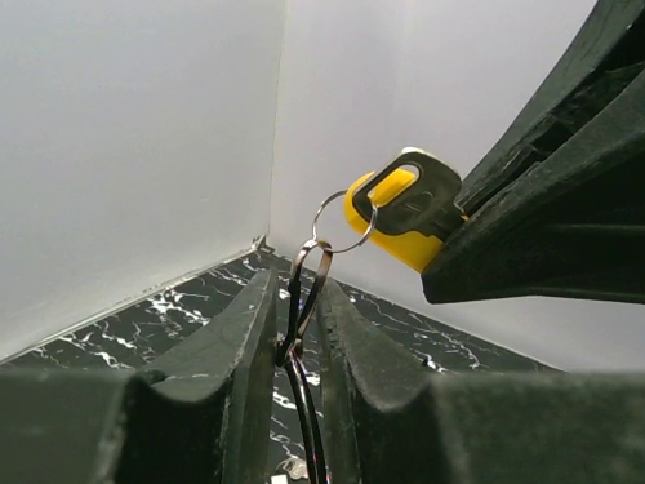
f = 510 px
Find the depth of the yellow key at 395,242. (Unit: centimeters)
=> 14.0cm
Measure how far the surface at 588,265 and the yellow key at 395,242 are from each other. (Unit: centimeters)
=> 4.7cm
Tell me if the surface at 257,266 is nearer to the camera than 150cm.
=> Yes
am i right that the surface at 406,253 is further from camera than the surface at 230,261
=> No
Guess how far the surface at 158,291 is from the lens. (Unit: centimeters)
=> 77.8cm
Judging from the image, how far is the surface at 230,261 from the surface at 406,253? (Unit: centimeters)
=> 77.2cm
